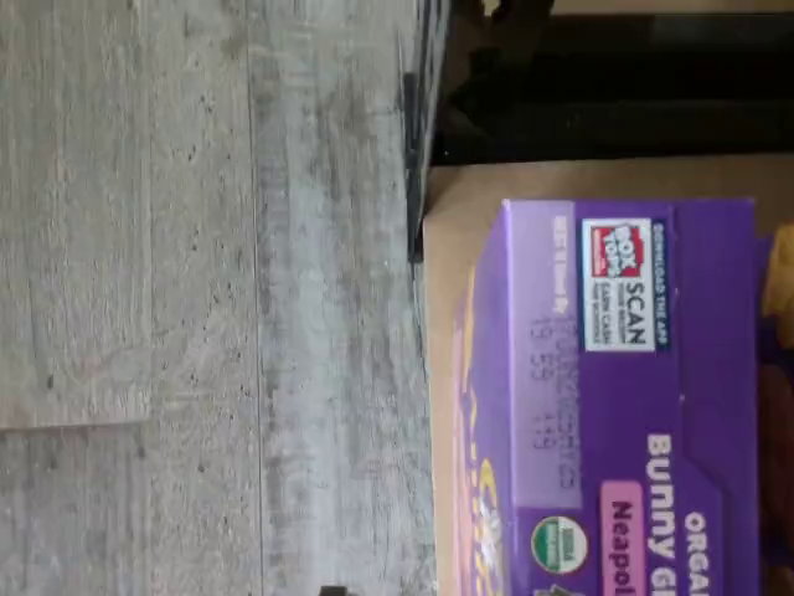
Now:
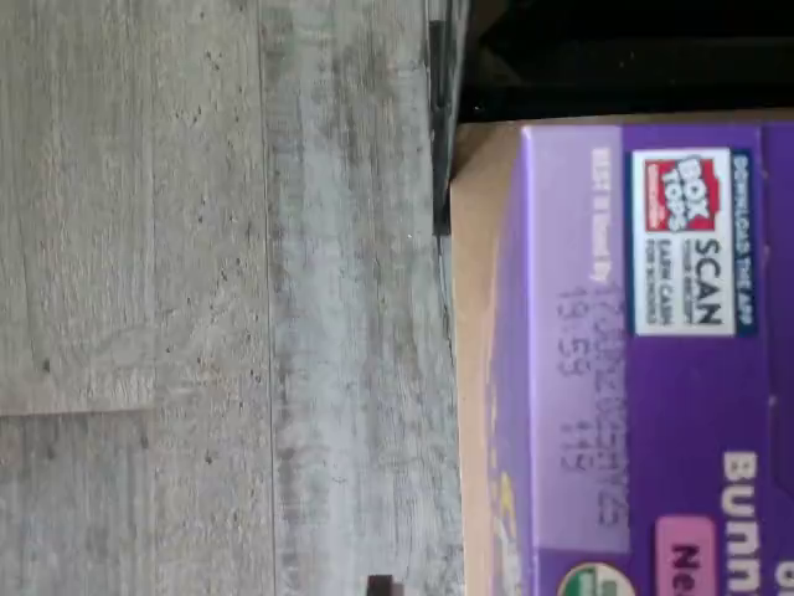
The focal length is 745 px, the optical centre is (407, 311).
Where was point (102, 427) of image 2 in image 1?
[102, 439]
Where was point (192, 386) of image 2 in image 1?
[186, 401]
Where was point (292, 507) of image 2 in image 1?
[278, 511]
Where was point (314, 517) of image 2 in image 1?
[299, 520]
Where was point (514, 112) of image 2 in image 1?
[477, 156]
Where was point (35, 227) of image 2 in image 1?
[40, 255]
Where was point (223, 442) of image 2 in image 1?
[215, 452]
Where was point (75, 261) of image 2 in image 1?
[77, 286]
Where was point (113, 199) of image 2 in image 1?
[113, 229]
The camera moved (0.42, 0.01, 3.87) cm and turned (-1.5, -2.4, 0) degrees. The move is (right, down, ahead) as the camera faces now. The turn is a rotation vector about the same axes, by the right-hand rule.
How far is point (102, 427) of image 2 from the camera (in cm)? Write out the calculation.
In image 1: (102, 439)
Lens distortion: small
Without the rotation = (102, 439) rotated by (1.5, 2.4, 0) degrees = (139, 417)
Disparity in x = 139 - 102 = 37 px
Pixels from centre = 139 - 407 = -268 px
Depth = (focal length × move right - pixels from centre × move ahead) / disparity = (745 × 0.42 - (-268) × 3.87) / 37 = (312.9 - (-1037.16)) / 37 = 1350.06 / 37 = 36.5 cm
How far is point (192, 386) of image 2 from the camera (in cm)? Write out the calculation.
In image 1: (186, 401)
Lens distortion: small
Without the rotation = (186, 401) rotated by (1.5, 2.4, 0) degrees = (220, 380)
Disparity in x = 220 - 192 = 28 px
Pixels from centre = 220 - 407 = -187 px
Depth = (focal length × move right - pixels from centre × move ahead) / disparity = (745 × 0.42 - (-187) × 3.87) / 28 = (312.9 - (-723.69)) / 28 = 1036.59 / 28 = 37.0 cm
